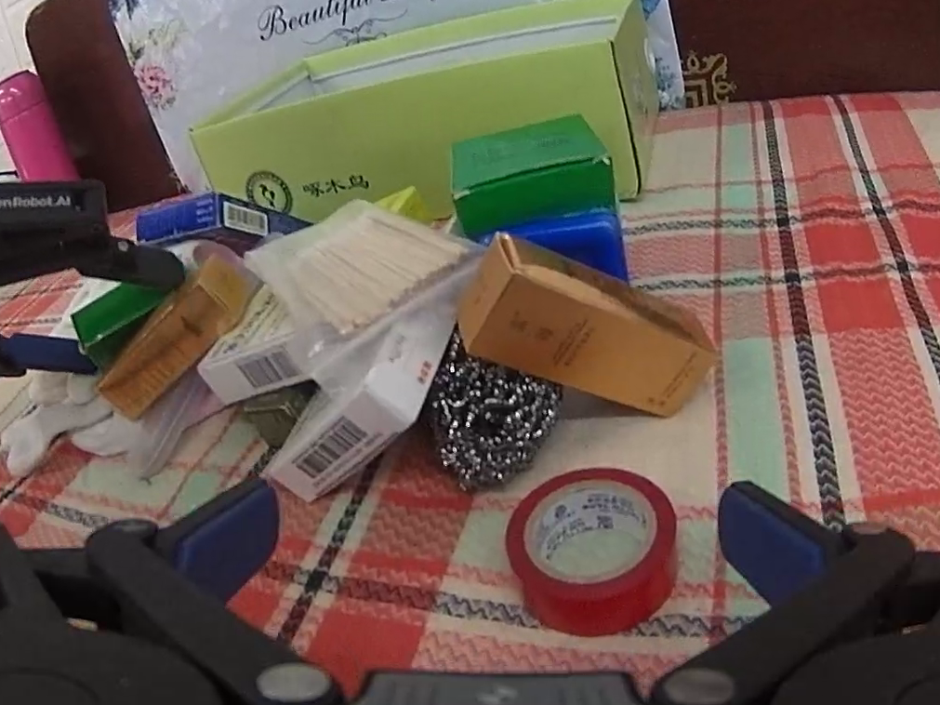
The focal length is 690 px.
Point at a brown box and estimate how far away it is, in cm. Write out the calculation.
Pixel: (542, 315)
Endpoints: (567, 385), (609, 277)
Size in the image = √((609 − 567)² + (385 − 277)²) = 116 px
Actual size ≈ 3.6 cm
Distance from the camera = focal length × actual size ÷ size in the image = 690 × 3.6 ÷ 116 = 21.4 cm
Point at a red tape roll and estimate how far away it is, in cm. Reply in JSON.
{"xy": [589, 542], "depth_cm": 19.7}
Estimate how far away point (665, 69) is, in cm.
47.4
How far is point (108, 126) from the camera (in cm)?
63.1
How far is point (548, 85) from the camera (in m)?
0.336
